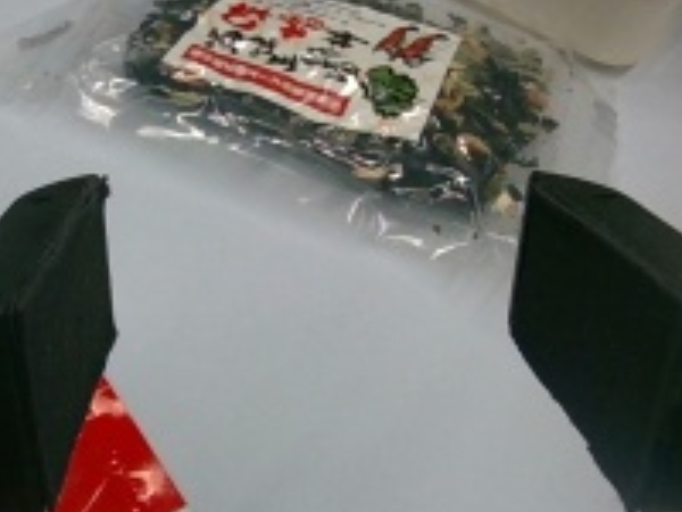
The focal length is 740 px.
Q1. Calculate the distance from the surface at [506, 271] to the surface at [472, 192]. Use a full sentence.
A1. The real-world distance between the surface at [506, 271] and the surface at [472, 192] is approximately 3.5 cm.

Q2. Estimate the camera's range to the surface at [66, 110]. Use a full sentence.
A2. Relative to the camera, the surface at [66, 110] sits at a depth of 31.6 cm.

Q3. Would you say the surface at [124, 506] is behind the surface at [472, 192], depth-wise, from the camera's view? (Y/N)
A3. N

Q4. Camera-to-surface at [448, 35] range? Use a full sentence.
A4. The range from the camera to the surface at [448, 35] is 38.1 cm.

